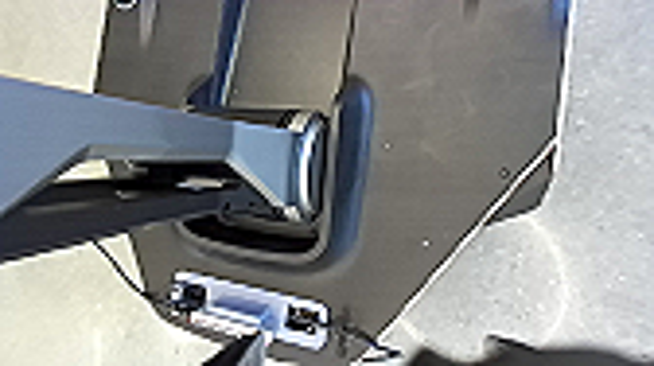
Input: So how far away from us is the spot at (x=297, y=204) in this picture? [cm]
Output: 35.1 centimetres
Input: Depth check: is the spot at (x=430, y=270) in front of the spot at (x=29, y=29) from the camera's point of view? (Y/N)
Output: Y
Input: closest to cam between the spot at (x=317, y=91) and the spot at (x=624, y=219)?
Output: The spot at (x=317, y=91)
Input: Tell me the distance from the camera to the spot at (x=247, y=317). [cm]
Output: 41.6 centimetres
